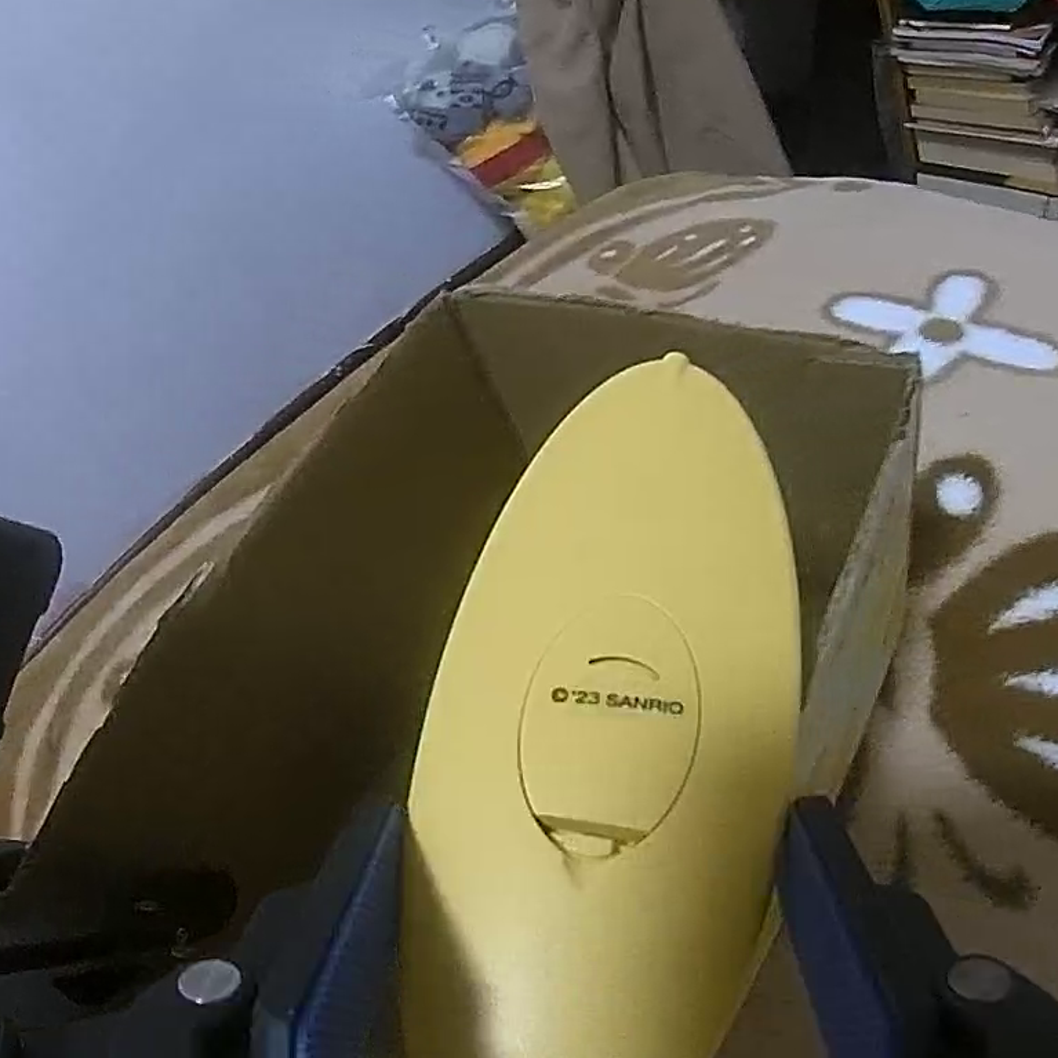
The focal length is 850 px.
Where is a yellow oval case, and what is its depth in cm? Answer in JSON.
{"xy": [606, 742], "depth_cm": 11.5}
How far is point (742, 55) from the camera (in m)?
0.93
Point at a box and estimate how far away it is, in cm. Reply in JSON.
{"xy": [268, 705], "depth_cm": 22.9}
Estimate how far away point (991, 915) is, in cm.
20.3
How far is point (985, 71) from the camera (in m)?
0.79
